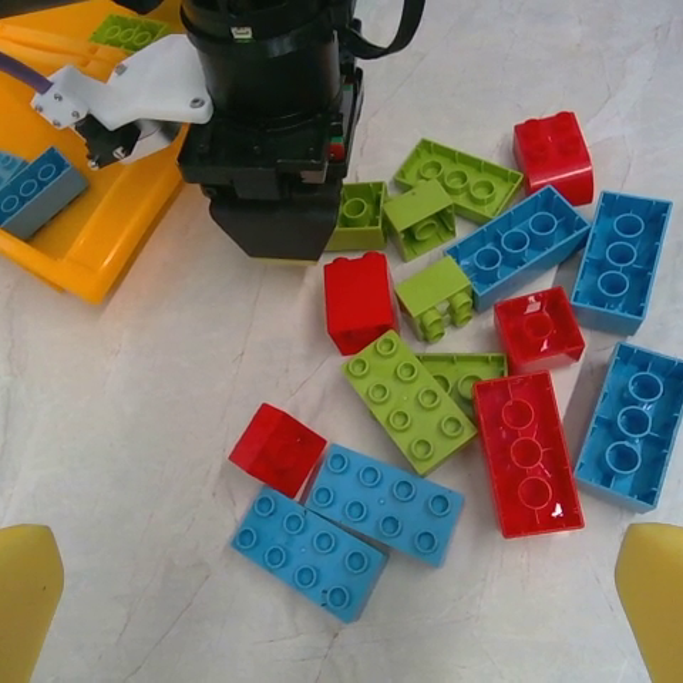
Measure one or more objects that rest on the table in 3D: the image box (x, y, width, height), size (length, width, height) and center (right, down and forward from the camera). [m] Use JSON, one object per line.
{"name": "red toy brick", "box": [474, 373, 109, 165], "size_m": [0.062, 0.032, 0.032], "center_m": [0.078, 0.050, 0.239]}
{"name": "red toy brick", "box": [229, 403, 97, 95], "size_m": [0.031, 0.030, 0.036], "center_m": [-0.028, 0.052, 0.262]}
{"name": "red toy brick", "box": [514, 111, 79, 95], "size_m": [0.048, 0.034, 0.021], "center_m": [0.111, -0.092, 0.298]}

